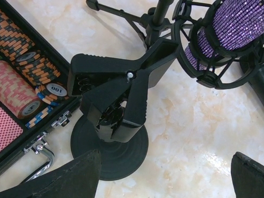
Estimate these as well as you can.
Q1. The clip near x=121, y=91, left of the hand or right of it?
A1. left

